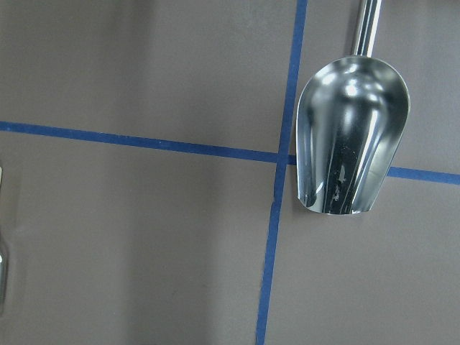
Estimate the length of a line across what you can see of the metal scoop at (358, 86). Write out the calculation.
Actual span ≈ 20.3 cm
Opposite edges: (323, 212), (379, 16)
Apparent span = √((379 − 323)² + (212 − 16)²) = 204 px
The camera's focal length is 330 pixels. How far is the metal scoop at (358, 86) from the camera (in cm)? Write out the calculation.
Distance = focal length × actual span ÷ apparent span = 330 × 20.3 ÷ 204 = 32.8 cm
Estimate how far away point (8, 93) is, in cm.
34.6
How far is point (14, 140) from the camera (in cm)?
34.6
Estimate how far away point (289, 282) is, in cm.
33.4
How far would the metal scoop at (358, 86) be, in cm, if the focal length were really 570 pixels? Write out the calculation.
Distance = focal length × actual span ÷ apparent span = 570 × 20.3 ÷ 204 = 56.7 cm
